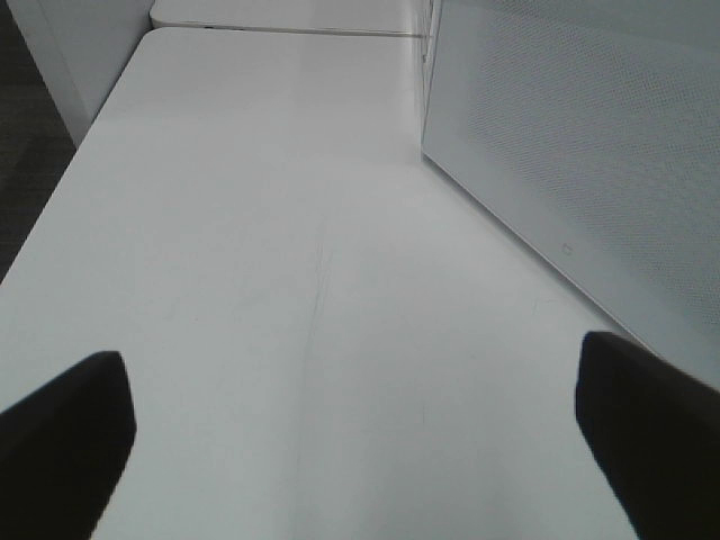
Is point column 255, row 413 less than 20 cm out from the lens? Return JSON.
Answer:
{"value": false}
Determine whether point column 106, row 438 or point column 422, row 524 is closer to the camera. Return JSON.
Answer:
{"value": "point column 106, row 438"}
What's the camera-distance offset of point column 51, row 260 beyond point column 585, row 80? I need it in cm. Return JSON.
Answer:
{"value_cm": 11.8}
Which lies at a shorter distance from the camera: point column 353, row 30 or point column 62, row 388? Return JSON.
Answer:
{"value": "point column 62, row 388"}
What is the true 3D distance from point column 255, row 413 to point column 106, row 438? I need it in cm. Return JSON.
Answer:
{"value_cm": 28.8}
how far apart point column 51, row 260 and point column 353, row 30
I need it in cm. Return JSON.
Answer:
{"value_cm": 49.2}
